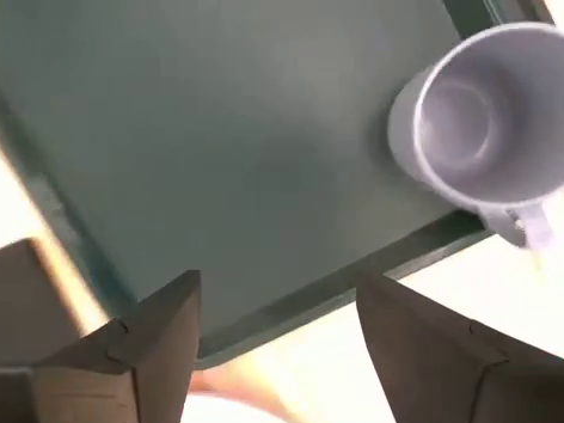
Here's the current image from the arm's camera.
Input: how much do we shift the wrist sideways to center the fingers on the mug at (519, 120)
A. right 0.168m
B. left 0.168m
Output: A.
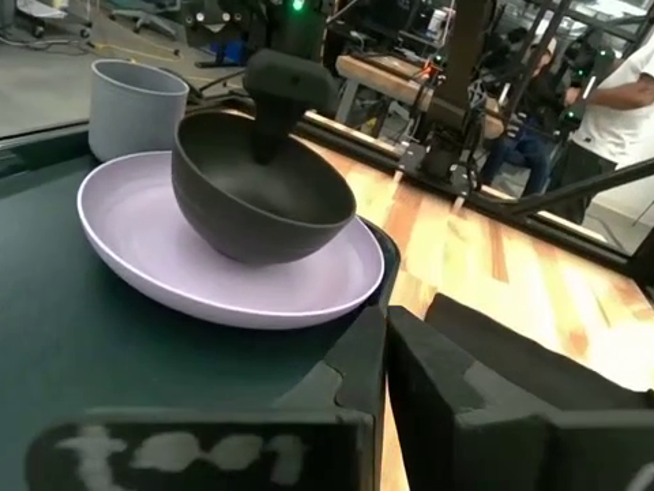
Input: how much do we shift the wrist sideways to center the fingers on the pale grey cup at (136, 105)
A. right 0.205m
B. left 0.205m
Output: B.
